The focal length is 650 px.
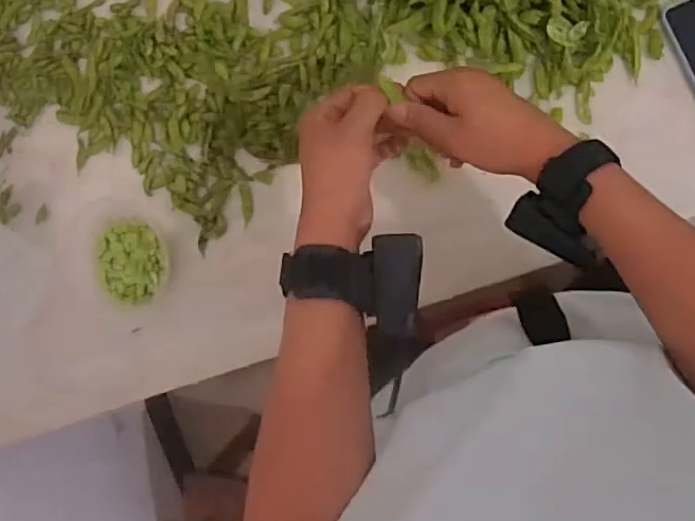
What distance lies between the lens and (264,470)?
390 millimetres

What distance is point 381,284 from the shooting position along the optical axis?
442 mm

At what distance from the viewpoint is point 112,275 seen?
0.668 m

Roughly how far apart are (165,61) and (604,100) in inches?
18.15

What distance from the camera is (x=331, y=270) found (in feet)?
1.438

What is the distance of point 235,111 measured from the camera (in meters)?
0.656

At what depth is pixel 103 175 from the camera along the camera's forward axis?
0.692 metres

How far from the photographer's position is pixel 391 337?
1.463 feet

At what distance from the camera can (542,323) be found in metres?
0.434

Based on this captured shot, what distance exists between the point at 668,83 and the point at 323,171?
39.8cm

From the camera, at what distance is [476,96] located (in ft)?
1.421

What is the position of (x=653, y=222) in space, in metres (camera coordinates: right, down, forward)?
(0.186, -0.025, 0.368)

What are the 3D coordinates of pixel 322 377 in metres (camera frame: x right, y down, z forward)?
(-0.016, 0.074, 0.410)

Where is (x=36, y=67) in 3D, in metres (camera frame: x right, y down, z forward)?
(-0.371, -0.234, 0.691)

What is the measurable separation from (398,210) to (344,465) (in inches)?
16.29
